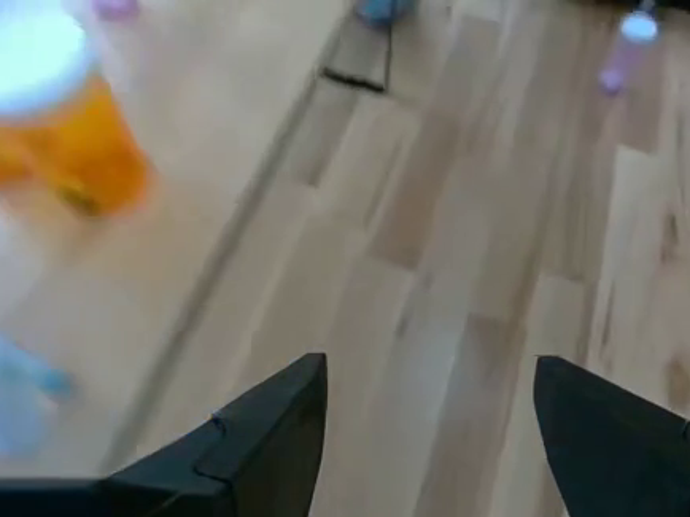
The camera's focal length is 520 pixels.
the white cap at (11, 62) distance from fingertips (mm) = 170
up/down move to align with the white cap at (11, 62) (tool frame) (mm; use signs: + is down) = -68
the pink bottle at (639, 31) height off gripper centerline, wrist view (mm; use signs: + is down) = -114
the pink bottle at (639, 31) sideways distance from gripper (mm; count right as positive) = +192
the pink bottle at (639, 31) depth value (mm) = 423
